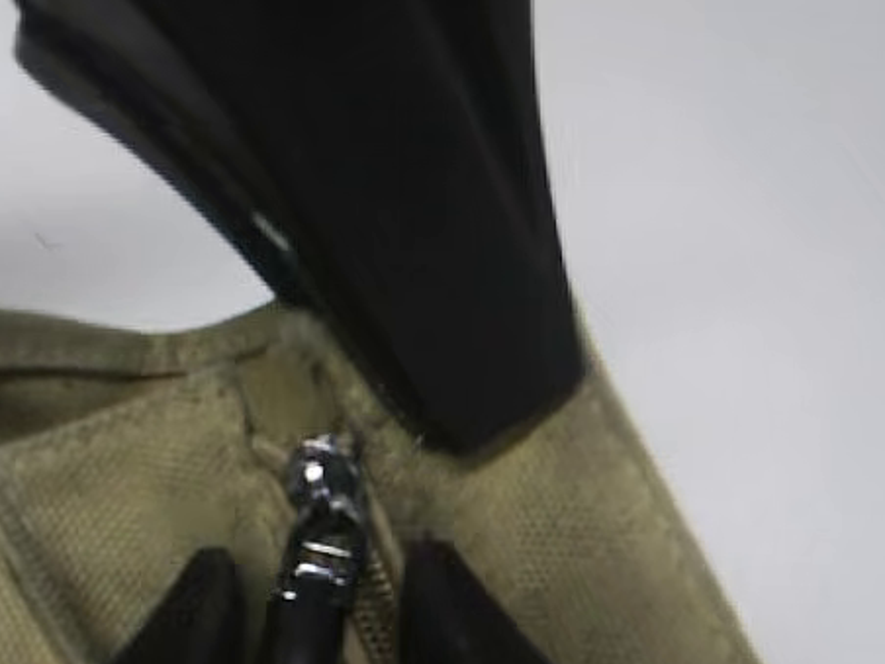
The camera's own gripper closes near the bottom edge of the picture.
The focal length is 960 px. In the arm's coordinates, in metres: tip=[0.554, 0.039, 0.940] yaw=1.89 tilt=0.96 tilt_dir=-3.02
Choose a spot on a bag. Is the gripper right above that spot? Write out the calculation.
Bag: at (96, 510)
Going straight down, the gripper lands at: (317, 643)
Gap right in the picture ≈ -0.029 m
Gap up in the picture ≈ 0.020 m
Picture right, in the arm's axes = (cos(yaw), sin(yaw)) = (cos(1.89), sin(1.89)) = (-0.314, 0.949)
Picture up, in the arm's axes = (-sin(yaw), cos(yaw)) = (-0.949, -0.314)
Move = gap right × picture right + gap up × picture up = -0.029 × (-0.314, 0.949) + 0.020 × (-0.949, -0.314) = (-0.010, -0.034) m
Target = tip + move = (0.554, 0.039) + (-0.010, -0.034) = (0.544, 0.005) m
Distance to move = √((-0.010)² + (-0.034)²) = 0.035 m
Lined up (within 0.02 m)? 0.035 ≥ 0.02, so no
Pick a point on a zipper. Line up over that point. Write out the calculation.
Zipper: at (326, 514)
Going straight down, the gripper lands at: (317, 643)
Gap right in the picture ≈ 0.001 m
Gap up in the picture ≈ 0.018 m
Picture right, in the arm's axes = (cos(yaw), sin(yaw)) = (cos(1.89), sin(1.89)) = (-0.314, 0.949)
Picture up, in the arm's axes = (-sin(yaw), cos(yaw)) = (-0.949, -0.314)
Move = gap right × picture right + gap up × picture up = 0.001 × (-0.314, 0.949) + 0.018 × (-0.949, -0.314) = (-0.017, -0.005) m
Target = tip + move = (0.554, 0.039) + (-0.017, -0.005) = (0.537, 0.034) m
Distance to move = √((-0.017)² + (-0.005)²) = 0.018 m
Lined up already (within 0.02 m)? 0.018 < 0.02, so yes
